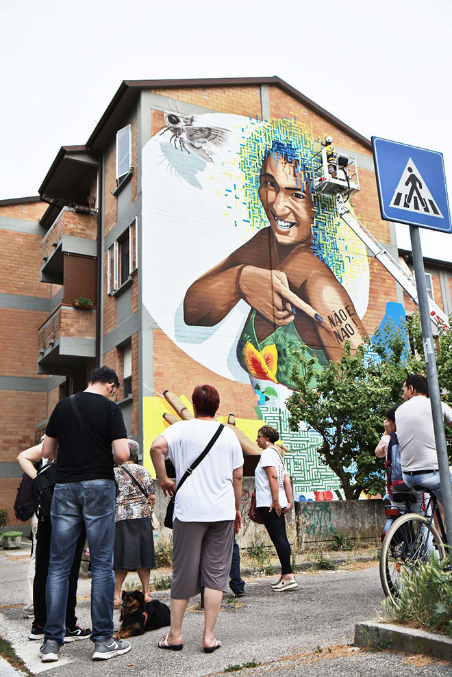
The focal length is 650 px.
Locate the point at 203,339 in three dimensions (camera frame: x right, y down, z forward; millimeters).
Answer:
(-598, 36, 17062)

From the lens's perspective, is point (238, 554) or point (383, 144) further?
point (238, 554)

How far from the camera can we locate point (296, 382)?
13.8m

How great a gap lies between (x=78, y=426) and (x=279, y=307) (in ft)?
45.5

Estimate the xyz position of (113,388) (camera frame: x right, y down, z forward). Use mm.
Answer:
(-947, 420, 5504)

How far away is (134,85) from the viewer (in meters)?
17.8

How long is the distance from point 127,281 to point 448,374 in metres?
8.52

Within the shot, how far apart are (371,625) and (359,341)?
621 inches

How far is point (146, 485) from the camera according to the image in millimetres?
7203

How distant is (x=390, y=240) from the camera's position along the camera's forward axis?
2212 cm

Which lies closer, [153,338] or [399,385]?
[399,385]

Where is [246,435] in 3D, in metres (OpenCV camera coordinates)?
(0.52, 2.51, 16.88)

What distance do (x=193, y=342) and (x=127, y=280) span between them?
2.48 meters

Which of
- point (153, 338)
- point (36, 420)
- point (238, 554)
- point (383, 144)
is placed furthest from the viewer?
point (36, 420)

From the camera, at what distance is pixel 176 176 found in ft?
58.6

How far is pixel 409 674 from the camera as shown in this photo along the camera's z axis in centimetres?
361

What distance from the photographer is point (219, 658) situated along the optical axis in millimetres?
4539

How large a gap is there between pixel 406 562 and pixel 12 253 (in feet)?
71.1

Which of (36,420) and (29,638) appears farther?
(36,420)

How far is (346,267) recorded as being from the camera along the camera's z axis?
2042cm

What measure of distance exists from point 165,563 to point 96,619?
5813 millimetres

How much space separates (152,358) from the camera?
16250mm

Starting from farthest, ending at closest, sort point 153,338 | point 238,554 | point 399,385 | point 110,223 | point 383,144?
point 110,223, point 153,338, point 399,385, point 238,554, point 383,144
